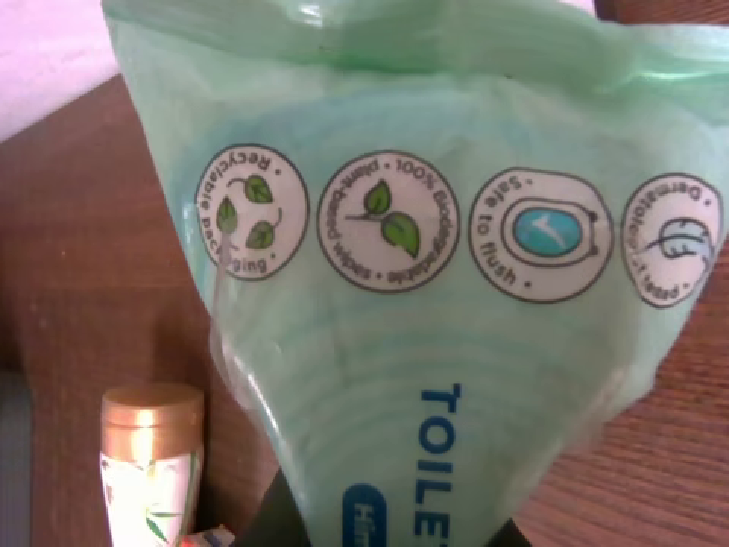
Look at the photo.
Tell me how much more distant the point at (72, 148) is than the point at (644, 424). Use mm. Use a full sentence.
The range offset of the point at (72, 148) beyond the point at (644, 424) is 256 millimeters.
Checking: how far is the point at (167, 514) from my camera right now? Use mm. Use a full sentence.
The image puts the point at (167, 514) at a depth of 235 millimeters.
Kindly provide the distance between the point at (66, 50) and the point at (72, 148). Use mm. Use a full sentence.
Measured in 3D, the distance from the point at (66, 50) to the point at (72, 148) is 95 millimeters.
Which is the more distant of the point at (110, 177) and the point at (690, 407)? Use a full sentence.
When the point at (110, 177) and the point at (690, 407) are compared by camera distance, the farther is the point at (110, 177).
What's the z-distance of the point at (66, 50) from the camera? Use mm. Use a full sentence.
The range from the camera to the point at (66, 50) is 317 millimeters.
Measure the point at (690, 407) to the point at (167, 514), straight line. Use mm. Use a full sentence.
As the crow flies, the point at (690, 407) to the point at (167, 514) is 223 millimeters.
